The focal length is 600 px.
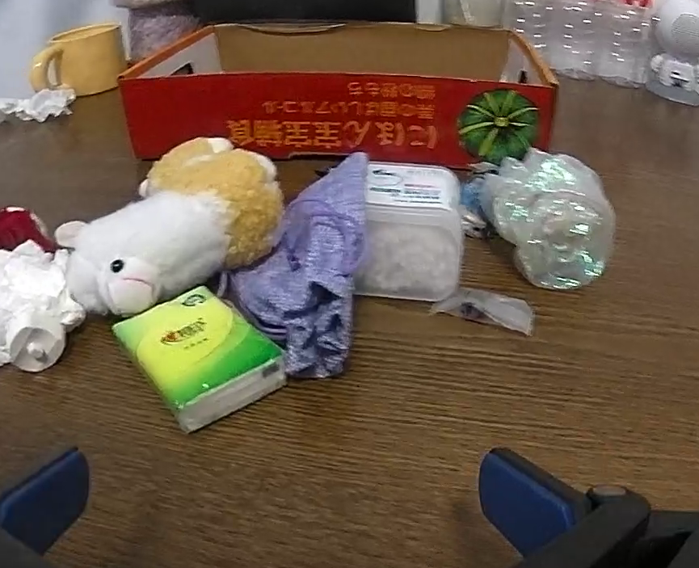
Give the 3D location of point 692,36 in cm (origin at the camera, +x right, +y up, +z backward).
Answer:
(43.0, 30.5, -60.9)

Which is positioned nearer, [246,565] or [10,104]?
[246,565]

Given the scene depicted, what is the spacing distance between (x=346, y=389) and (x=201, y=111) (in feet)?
0.898

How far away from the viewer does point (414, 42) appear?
0.592 metres

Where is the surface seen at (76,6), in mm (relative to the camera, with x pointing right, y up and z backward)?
(-422, 449, -811)

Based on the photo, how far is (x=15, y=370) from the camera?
0.841 ft

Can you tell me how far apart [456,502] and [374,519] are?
0.100 ft

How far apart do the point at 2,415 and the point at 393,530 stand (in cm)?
17.7

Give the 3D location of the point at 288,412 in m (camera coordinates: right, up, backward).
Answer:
(-0.024, -0.052, -0.240)

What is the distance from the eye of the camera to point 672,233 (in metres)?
0.366

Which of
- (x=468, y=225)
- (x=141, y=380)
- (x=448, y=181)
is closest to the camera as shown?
(x=141, y=380)

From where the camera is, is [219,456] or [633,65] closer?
[219,456]

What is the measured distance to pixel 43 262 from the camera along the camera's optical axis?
28.0 centimetres

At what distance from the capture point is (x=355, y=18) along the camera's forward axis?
654 mm

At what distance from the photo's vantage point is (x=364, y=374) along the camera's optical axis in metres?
0.259

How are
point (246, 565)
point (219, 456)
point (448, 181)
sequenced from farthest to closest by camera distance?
point (448, 181) → point (219, 456) → point (246, 565)

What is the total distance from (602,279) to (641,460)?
13.0 cm

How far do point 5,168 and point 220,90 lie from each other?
0.757 feet

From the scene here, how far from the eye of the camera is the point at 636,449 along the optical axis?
219 mm

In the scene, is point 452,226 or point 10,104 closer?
point 452,226

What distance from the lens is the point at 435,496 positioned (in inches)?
8.06

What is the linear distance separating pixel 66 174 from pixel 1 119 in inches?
9.55

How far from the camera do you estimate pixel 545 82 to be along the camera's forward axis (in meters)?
0.413
